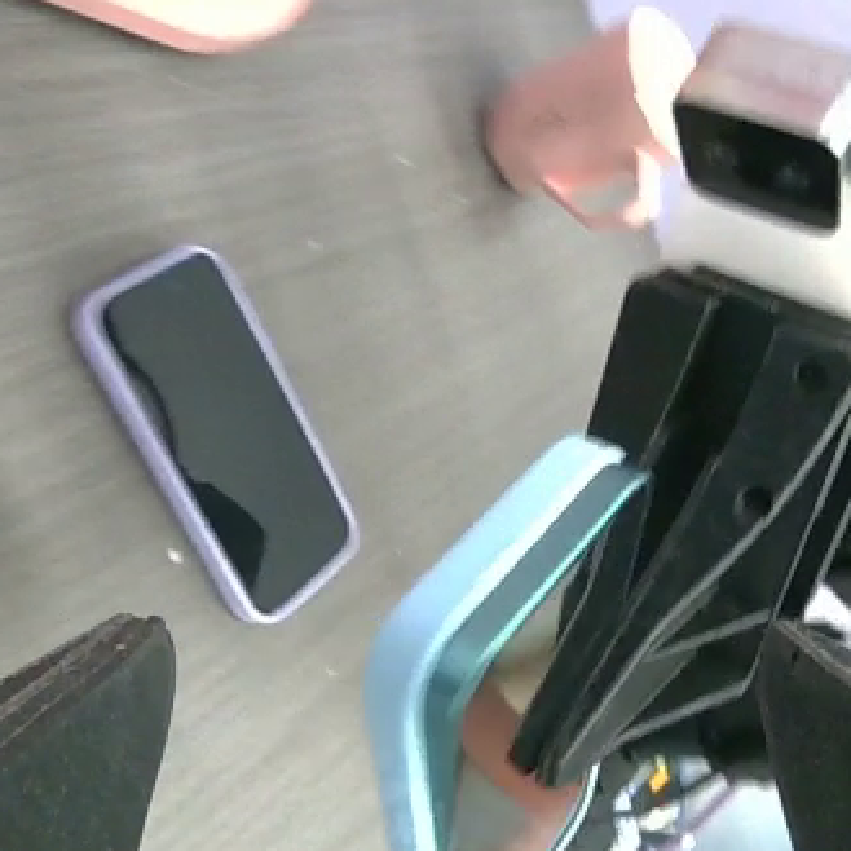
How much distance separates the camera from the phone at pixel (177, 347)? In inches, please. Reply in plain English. I'd estimate 15.9 inches.
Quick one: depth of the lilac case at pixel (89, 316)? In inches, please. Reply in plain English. The lilac case at pixel (89, 316) sits about 14.8 inches away.
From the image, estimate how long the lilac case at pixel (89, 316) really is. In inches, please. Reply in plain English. Best guess, 6.0 inches.
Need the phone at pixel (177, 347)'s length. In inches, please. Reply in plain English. 6.0 inches or so.
